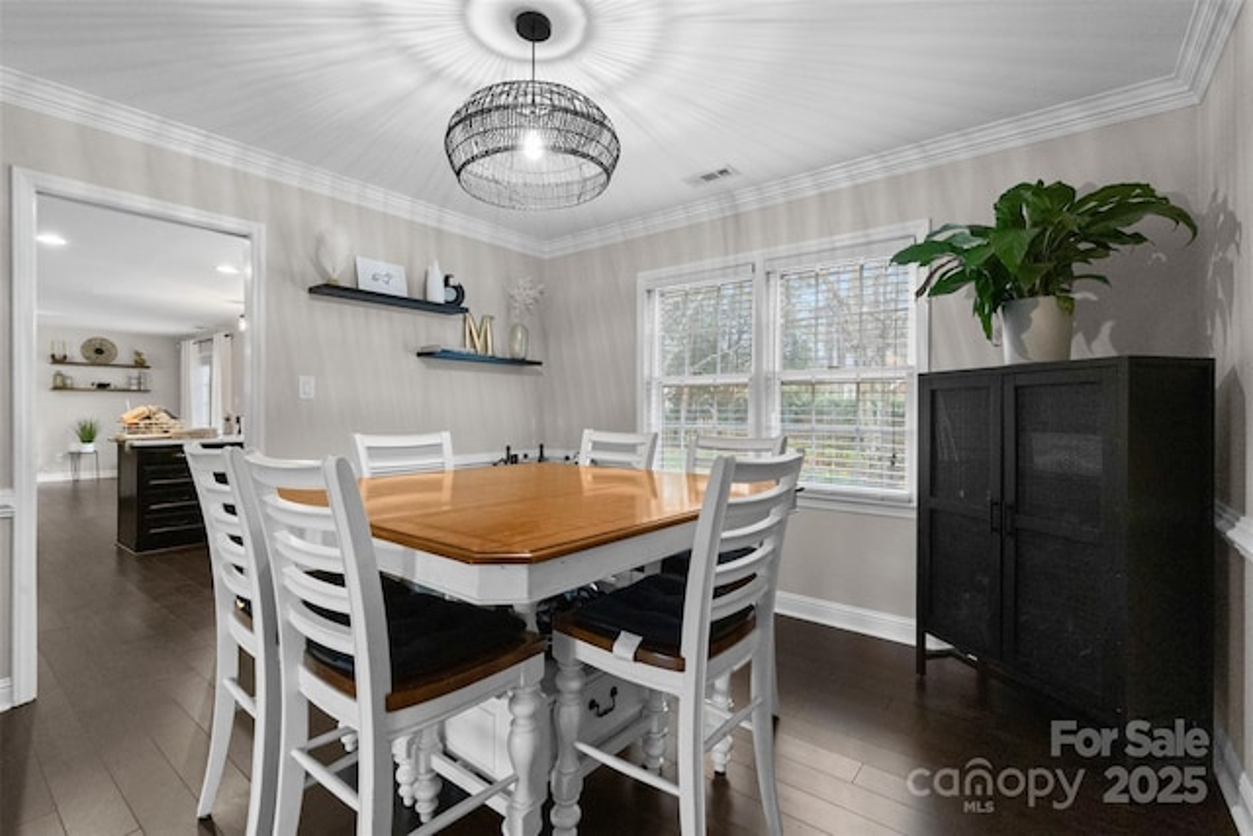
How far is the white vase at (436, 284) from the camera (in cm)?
367.4
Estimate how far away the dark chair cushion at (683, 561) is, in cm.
215.4
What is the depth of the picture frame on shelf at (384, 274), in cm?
343.8
